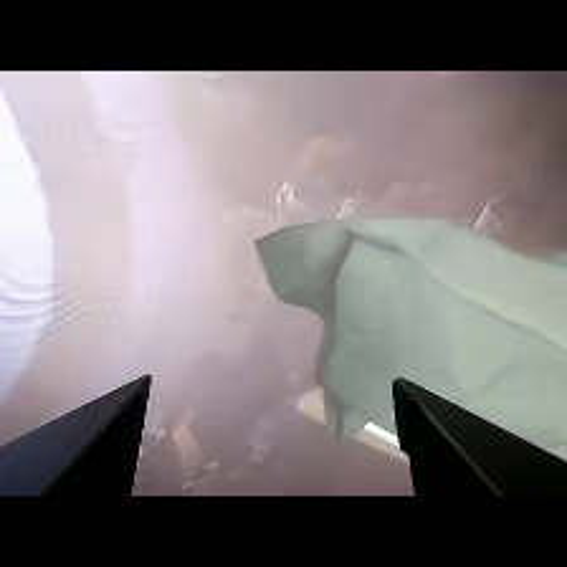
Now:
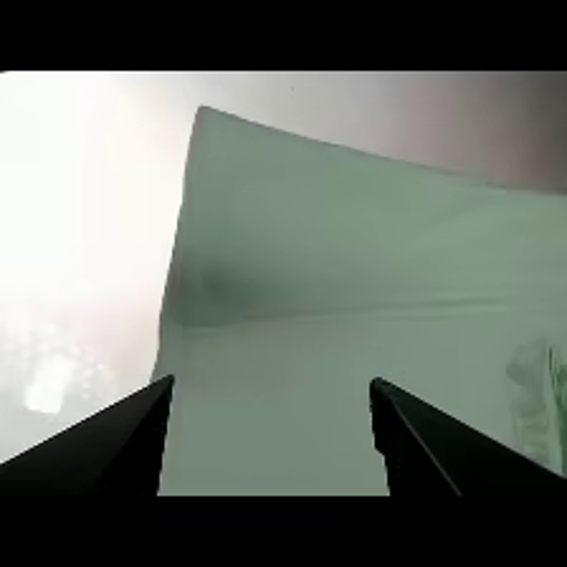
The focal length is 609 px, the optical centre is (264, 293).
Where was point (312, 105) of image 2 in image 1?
out of view
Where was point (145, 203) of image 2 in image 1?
out of view
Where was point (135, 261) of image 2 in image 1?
out of view
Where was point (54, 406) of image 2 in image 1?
out of view
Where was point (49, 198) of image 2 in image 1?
out of view
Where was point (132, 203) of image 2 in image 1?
out of view
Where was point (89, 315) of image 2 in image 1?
out of view
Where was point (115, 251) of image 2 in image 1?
out of view
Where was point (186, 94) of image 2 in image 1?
out of view
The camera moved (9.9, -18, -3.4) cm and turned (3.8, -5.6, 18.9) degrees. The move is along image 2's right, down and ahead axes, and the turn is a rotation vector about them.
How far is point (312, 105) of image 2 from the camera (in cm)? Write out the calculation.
Same point in image 1: out of view, so can't triangulate
Depth by eye ≈ 31.4 cm
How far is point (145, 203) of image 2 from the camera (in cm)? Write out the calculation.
Same point in image 1: out of view, so can't triangulate
Depth by eye ≈ 29.1 cm
